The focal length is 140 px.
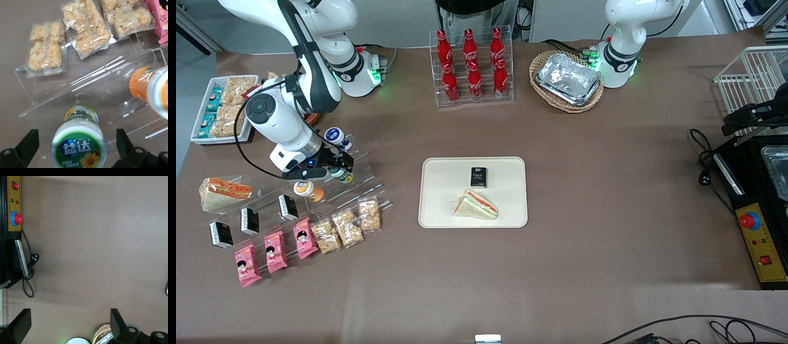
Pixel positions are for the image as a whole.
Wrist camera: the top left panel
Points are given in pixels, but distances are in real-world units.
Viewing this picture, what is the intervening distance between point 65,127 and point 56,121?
18.2 cm

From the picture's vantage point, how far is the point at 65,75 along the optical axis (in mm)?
291

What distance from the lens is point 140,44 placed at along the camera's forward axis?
278 millimetres

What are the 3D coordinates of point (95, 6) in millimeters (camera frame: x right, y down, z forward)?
(20, -139, 240)

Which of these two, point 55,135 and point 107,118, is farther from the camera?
point 107,118

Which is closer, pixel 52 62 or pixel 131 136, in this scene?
pixel 52 62

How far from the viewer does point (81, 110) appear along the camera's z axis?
0.19 meters

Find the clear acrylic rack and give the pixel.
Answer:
(106, 94)

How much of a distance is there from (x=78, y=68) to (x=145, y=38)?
6.06 inches

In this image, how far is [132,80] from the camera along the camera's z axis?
0.19 m

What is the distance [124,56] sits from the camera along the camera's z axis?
0.28 metres

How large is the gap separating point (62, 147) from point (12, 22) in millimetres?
279

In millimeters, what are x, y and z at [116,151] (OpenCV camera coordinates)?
(73, 152, 300)

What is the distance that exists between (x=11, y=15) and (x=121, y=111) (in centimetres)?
31.1

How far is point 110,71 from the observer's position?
286 mm

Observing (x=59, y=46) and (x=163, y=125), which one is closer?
(x=59, y=46)

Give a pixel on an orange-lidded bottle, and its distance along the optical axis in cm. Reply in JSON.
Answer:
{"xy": [167, 92], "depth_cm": 11.9}

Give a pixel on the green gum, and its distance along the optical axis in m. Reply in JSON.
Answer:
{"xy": [79, 145], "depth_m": 0.126}

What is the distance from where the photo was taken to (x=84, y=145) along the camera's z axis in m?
0.13

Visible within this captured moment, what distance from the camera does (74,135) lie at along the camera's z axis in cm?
12.6
